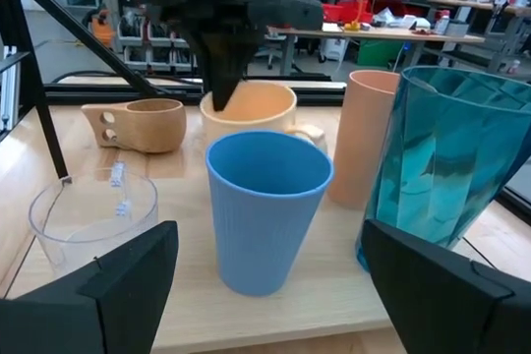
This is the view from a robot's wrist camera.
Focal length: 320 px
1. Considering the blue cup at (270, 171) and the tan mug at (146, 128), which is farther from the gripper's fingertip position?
The tan mug.
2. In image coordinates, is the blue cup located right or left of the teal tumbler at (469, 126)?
Left.
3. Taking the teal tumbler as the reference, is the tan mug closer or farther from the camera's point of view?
Farther.
